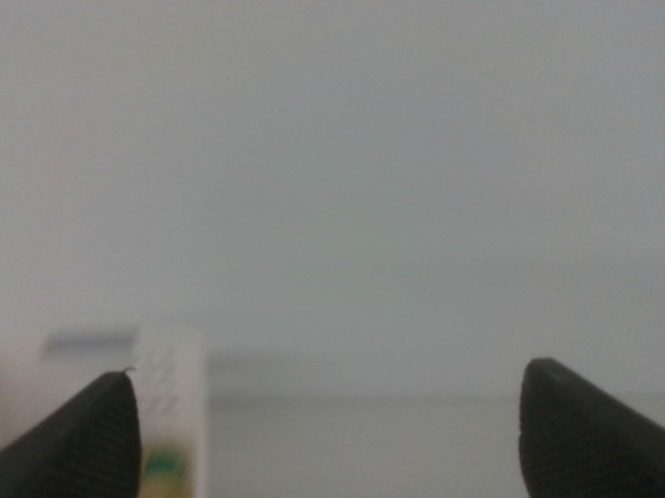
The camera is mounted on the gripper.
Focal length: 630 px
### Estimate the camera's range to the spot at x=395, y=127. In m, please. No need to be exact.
Approx. 0.56 m.

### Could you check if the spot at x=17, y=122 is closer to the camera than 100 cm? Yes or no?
Yes.

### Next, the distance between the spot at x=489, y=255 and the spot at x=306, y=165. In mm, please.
Approx. 209 mm.

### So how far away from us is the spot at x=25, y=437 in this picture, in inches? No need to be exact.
Approx. 3 in.

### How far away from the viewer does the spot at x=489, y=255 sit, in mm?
Approx. 635 mm.

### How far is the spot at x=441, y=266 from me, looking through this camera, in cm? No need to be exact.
Approx. 63 cm.

